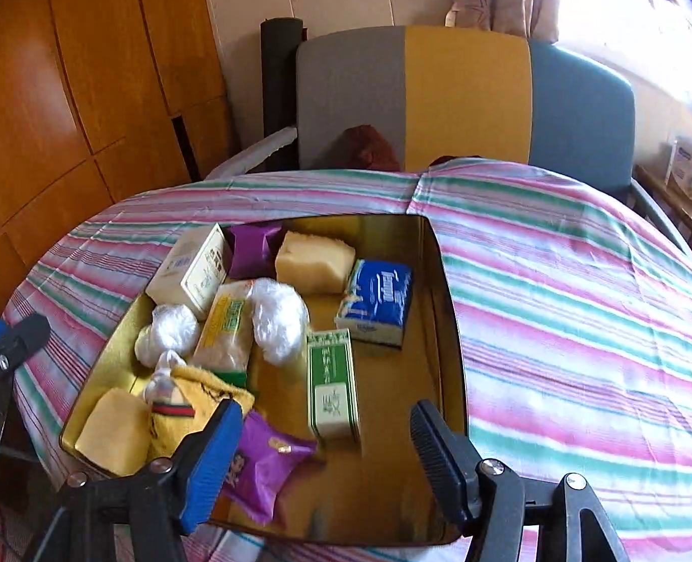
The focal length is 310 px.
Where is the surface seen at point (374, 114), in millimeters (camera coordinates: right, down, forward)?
(97, -541, 896)

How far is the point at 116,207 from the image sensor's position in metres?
0.689

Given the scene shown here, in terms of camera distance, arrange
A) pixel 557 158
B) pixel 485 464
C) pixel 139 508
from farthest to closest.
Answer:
pixel 557 158
pixel 485 464
pixel 139 508

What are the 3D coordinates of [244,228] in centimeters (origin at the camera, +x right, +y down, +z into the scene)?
(-10.9, -5.9, 32.3)

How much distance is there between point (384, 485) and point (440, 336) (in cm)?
12.1

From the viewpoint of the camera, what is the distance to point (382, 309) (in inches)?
9.40

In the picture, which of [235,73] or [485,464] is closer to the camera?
[485,464]

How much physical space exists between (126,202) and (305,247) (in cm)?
72.6

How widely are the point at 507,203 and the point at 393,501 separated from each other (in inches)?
16.21

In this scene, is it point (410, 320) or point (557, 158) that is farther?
point (557, 158)

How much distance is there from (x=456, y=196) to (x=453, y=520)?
1.448 ft

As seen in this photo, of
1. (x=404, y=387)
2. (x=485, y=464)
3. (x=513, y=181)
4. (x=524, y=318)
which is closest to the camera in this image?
(x=485, y=464)

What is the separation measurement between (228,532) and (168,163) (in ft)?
4.252

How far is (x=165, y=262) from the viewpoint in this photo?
290 millimetres

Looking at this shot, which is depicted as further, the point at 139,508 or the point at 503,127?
the point at 503,127

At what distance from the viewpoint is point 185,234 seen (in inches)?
12.77

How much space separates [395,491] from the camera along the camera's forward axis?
160 millimetres

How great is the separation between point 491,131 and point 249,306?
87.7 centimetres

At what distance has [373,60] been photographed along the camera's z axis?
2.649 ft

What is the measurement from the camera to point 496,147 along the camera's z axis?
79.5 centimetres

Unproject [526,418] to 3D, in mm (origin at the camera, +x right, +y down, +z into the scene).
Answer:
(140, 99, 190)

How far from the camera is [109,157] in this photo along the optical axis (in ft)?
2.595

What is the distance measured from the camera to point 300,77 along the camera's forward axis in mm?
923
